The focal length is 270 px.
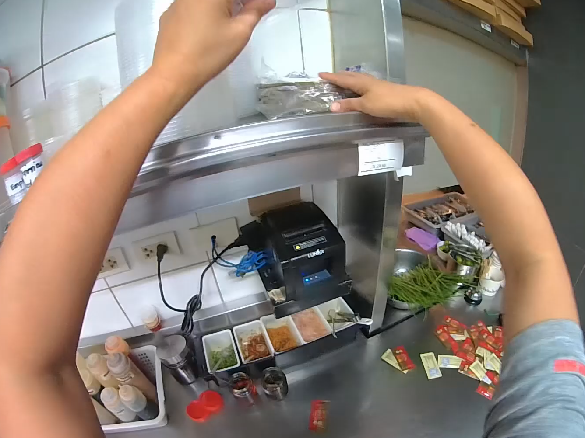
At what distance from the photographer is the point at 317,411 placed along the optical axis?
0.552 metres

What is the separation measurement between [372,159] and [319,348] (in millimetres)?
597

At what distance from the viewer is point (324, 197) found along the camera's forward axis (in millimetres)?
724

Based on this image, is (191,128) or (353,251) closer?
(191,128)

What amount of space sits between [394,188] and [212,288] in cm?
53.6

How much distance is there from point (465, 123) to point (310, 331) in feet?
2.175

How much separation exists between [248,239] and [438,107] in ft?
1.689

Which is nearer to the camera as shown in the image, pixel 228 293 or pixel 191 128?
pixel 191 128

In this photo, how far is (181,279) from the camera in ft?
2.105

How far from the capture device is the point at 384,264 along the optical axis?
2.068 feet

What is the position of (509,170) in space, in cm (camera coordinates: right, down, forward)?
(20.8, -5.3, 19.6)

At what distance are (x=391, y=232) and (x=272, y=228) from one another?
0.272m

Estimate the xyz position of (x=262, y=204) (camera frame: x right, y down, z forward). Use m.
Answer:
(-0.072, -0.035, 0.657)

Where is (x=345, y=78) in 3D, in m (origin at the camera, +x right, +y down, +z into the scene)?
(0.074, -0.199, 0.337)

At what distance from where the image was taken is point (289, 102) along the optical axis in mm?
361

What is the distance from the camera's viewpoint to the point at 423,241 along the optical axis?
1157 millimetres

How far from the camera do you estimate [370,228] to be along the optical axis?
772 mm

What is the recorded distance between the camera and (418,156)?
37.9 cm

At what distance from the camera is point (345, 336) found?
73.9 cm

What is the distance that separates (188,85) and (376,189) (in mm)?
642
